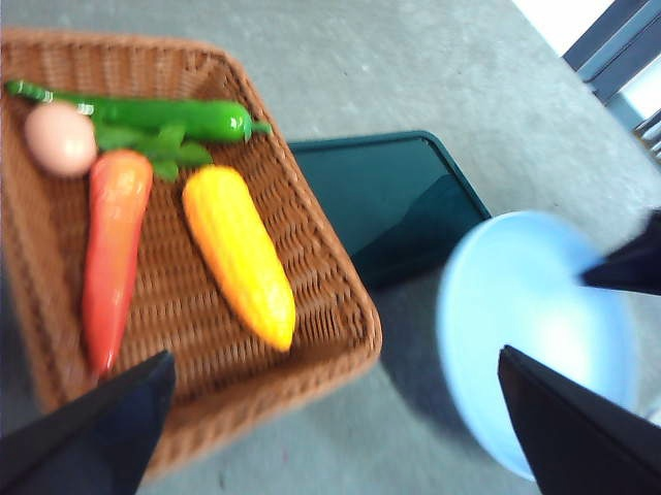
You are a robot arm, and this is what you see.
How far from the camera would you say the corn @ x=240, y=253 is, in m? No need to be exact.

Depth: 0.31 m.

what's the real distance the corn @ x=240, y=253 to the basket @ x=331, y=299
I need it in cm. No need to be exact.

About 7 cm apart.

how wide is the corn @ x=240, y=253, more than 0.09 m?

nope

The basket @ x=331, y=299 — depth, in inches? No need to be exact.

Roughly 13 in from the viewpoint.

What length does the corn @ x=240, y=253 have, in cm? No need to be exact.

Approximately 14 cm.

